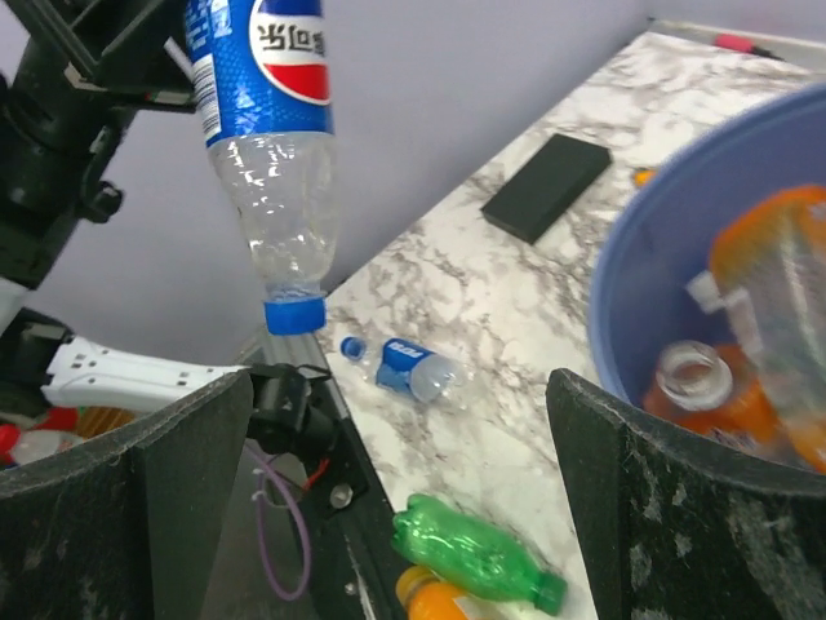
1. Vertical direction only, in the image: which way is the green bottle at (469, 552) from the orange bottle at (706, 390), up or down?
down
2. Against the green bottle at (469, 552), is the orange bottle at (706, 390) positioned right or left in this shot?
right
3. To get the orange bottle at (706, 390) over to the green bottle at (469, 552), would it have to move closer to the camera or farther from the camera?
farther
